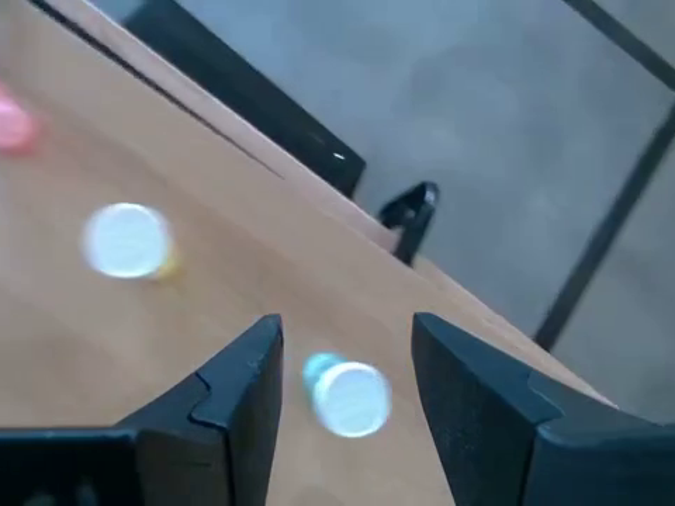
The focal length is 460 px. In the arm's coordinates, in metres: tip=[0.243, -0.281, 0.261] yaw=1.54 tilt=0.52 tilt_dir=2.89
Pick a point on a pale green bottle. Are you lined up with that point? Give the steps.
Pale green bottle: at (348, 397)
Spot straight below the gripper: (302, 326)
Offset right in the picture ~ 0.010 m
Offset up in the picture ~ -0.025 m
Picture right, in the arm's axes = (cos(yaw), sin(yaw)) = (cos(1.54), sin(1.54)) = (0.031, 1.000)
Picture up, in the arm's axes = (-sin(yaw), cos(yaw)) = (-1.000, 0.031)
Move = offset right * picture right + offset up * picture up = 0.010 * (0.031, 1.000) + (-0.025) * (-1.000, 0.031) = (0.025, 0.009) m
Goal = tip + move = (0.243, -0.281) + (0.025, 0.009) = (0.268, -0.272) m
Distance to move = sqrt(0.025**2 + 0.009**2) = 0.027 m
Lined up (within 0.02 m)? 0.027 >= 0.02, so no
